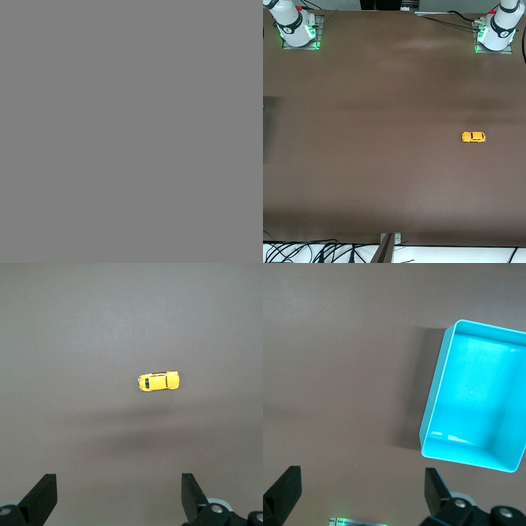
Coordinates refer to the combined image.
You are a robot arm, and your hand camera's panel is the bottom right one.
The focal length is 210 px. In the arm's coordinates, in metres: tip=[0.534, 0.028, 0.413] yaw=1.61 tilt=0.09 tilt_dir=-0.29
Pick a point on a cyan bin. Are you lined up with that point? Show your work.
Cyan bin: pixel (435, 392)
Going straight down, the gripper lands at: (377, 385)
Gap right in the picture ≈ 0.138 m
Gap up in the picture ≈ -0.003 m
Picture right, in the arm's axes = (cos(yaw), sin(yaw)) = (cos(1.61), sin(1.61)) = (-0.039, 0.999)
Picture up, in the arm's axes = (-sin(yaw), cos(yaw)) = (-0.999, -0.039)
Move = gap right * picture right + gap up * picture up = 0.138 * (-0.039, 0.999) + (-0.003) * (-0.999, -0.039) = (-0.002, 0.138) m
Goal = tip + move = (0.534, 0.028) + (-0.002, 0.138) = (0.532, 0.166) m
Distance to move = sqrt((-0.002)^2 + 0.138^2) = 0.138 m
Lined up (within 0.02 m)? 0.138 >= 0.02, so no
